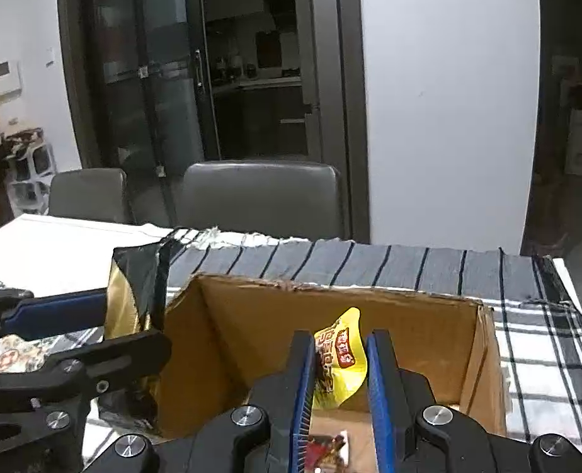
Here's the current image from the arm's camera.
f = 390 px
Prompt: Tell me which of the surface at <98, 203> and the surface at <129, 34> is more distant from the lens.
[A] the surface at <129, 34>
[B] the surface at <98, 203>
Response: [A] the surface at <129, 34>

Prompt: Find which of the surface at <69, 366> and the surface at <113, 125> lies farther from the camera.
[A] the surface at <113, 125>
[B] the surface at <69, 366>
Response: [A] the surface at <113, 125>

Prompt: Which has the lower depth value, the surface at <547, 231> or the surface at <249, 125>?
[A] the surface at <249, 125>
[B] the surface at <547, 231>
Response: [B] the surface at <547, 231>

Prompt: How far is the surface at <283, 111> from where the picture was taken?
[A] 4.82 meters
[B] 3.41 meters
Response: [B] 3.41 meters

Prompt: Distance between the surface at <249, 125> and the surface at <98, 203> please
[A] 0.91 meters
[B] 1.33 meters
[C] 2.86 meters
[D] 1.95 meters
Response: [C] 2.86 meters

